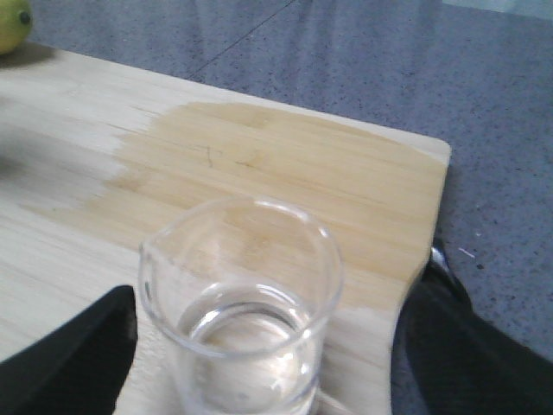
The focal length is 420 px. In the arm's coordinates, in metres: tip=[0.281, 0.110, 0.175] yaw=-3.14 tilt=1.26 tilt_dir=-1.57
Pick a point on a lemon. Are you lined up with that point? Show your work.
Lemon: at (15, 21)
Spot straight below the gripper: (283, 343)
Offset right in the image ≈ -0.182 m
Offset up in the image ≈ 0.244 m
Image right, in the arm's axes = (cos(yaw), sin(yaw)) = (cos(-3.14), sin(-3.14)) = (-1.000, -0.002)
Image up, in the arm's axes = (-sin(yaw), cos(yaw)) = (0.002, -1.000)
Move = offset right × image right + offset up × image up = -0.182 × (-1.000, -0.002) + 0.244 × (0.002, -1.000) = (0.182, -0.244) m
New position = tip + move = (0.281, 0.110) + (0.182, -0.244) = (0.463, -0.134) m
Distance to move = √(0.182² + (-0.244)²) = 0.304 m
Lined up (within 0.02 m)? 0.304 ≥ 0.02, so no
